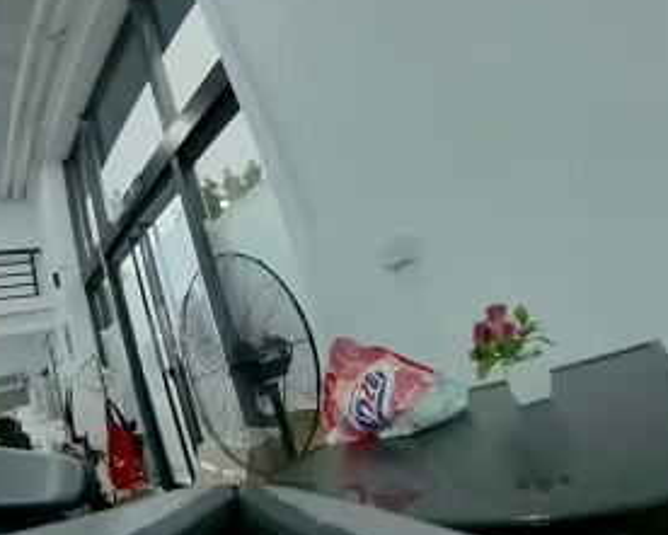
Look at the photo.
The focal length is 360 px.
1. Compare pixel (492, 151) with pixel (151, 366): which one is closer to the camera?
Looks like pixel (492, 151).
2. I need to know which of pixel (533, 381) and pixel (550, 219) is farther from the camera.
My answer is pixel (550, 219).
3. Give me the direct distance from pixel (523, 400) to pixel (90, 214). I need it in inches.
It's about 176.6 inches.
